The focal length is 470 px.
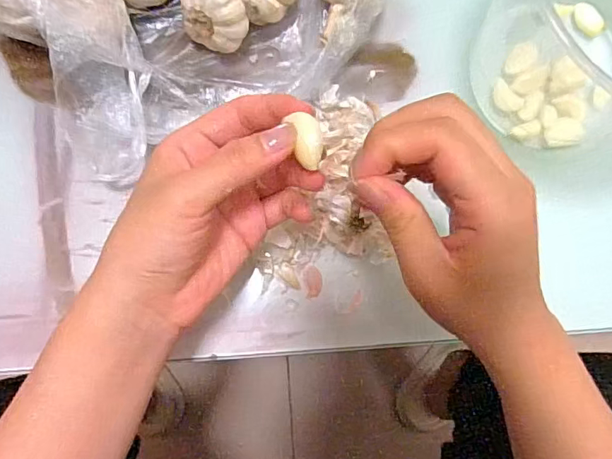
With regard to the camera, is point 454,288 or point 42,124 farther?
point 42,124

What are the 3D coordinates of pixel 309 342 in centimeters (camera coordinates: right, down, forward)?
(0.3, 7.6, 31.7)

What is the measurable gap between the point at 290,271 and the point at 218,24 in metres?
0.17

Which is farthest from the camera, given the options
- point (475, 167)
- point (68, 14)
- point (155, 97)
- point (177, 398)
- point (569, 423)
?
point (177, 398)

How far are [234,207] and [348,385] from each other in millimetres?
586

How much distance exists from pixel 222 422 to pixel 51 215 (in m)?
0.54

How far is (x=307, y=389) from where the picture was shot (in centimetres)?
76.2

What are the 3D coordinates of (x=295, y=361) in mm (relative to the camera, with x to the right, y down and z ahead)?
(-17, 215, 764)

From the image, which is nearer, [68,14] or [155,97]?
[68,14]

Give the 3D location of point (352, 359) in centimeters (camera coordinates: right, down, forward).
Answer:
(7.6, 21.1, 76.2)

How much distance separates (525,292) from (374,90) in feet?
0.63

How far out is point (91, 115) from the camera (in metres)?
0.31

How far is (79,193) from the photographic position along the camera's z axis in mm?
316

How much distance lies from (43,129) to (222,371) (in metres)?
0.53

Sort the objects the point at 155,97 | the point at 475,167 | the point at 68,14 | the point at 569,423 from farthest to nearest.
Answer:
the point at 155,97 → the point at 68,14 → the point at 569,423 → the point at 475,167

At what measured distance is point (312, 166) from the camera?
203mm

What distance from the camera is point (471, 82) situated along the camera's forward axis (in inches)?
13.50

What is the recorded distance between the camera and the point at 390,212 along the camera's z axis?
0.20 metres

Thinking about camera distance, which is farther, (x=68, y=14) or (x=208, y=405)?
(x=208, y=405)

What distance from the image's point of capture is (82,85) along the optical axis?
0.30m

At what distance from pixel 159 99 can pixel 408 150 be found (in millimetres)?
204

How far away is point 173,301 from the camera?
21.7 cm

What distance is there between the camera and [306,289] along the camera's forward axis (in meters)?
0.32
